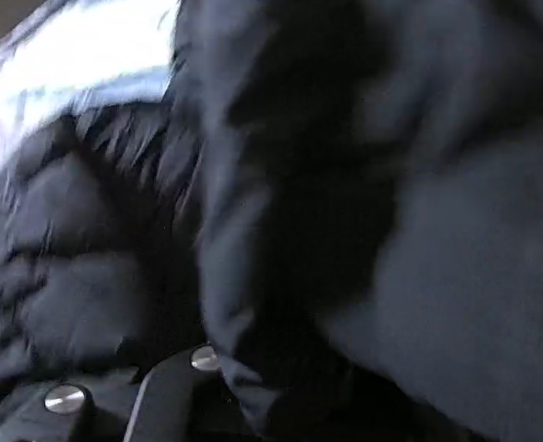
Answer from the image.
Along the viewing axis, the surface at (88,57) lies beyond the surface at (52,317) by 495 millimetres.
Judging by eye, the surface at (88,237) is 305 millimetres from the camera.
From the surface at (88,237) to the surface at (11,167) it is 150 millimetres.
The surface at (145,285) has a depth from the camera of 257 millimetres.
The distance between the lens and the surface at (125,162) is 428 millimetres.
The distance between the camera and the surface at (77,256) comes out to 284 millimetres.
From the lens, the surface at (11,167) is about 385 millimetres away.
